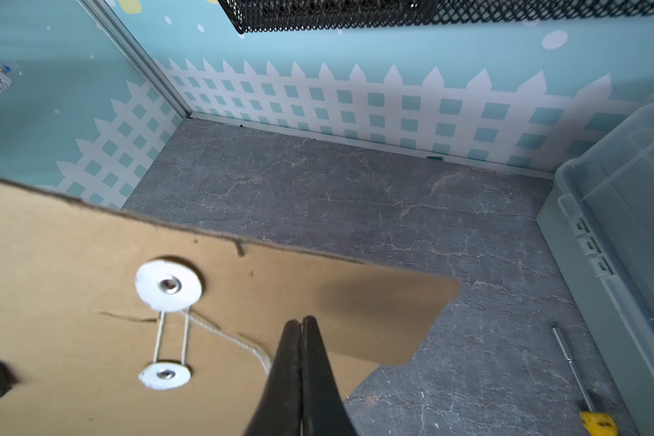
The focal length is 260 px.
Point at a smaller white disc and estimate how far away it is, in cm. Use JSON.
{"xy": [165, 375], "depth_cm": 13.1}
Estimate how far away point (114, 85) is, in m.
0.66
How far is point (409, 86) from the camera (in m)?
0.43
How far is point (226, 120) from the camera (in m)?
0.75
